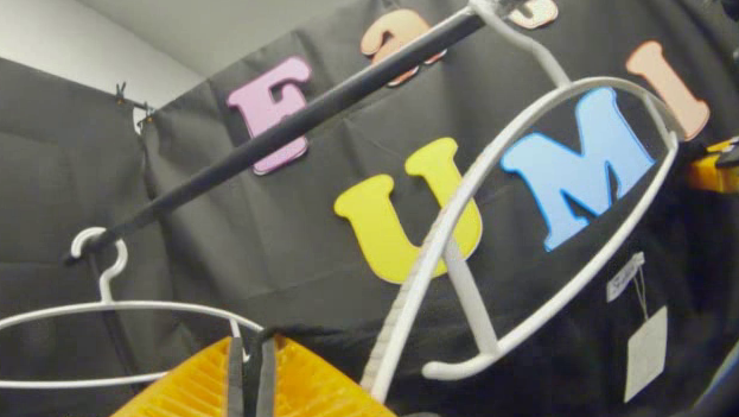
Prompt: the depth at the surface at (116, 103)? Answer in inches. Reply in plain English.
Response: I'd estimate 41.6 inches.

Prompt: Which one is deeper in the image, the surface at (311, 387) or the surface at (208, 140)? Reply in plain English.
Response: The surface at (208, 140) is more distant.

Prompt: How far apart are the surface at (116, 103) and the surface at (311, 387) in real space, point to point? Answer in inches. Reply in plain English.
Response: My estimate is 53.4 inches.

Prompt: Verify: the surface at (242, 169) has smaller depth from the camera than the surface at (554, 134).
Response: Yes.

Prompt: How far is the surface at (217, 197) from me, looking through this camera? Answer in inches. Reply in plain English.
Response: Roughly 40.5 inches from the viewpoint.

